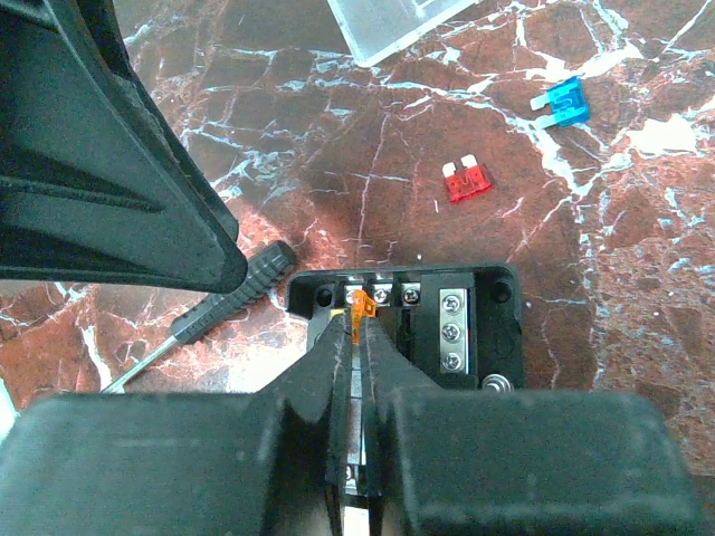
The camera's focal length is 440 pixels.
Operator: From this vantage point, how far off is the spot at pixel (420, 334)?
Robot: 15.7 cm, roughly.
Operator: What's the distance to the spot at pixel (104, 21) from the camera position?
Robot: It's roughly 14.9 cm from the lens.
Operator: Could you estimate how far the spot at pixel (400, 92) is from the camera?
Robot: Depth: 21.0 cm.
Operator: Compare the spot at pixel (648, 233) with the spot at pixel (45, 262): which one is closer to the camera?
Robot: I'd say the spot at pixel (45, 262).
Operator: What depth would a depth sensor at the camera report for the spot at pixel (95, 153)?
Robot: It's 11.7 cm away.
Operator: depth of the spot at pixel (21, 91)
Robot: Approximately 10.6 cm.
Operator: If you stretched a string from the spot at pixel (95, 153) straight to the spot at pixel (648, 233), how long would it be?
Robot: 18.2 cm or so.
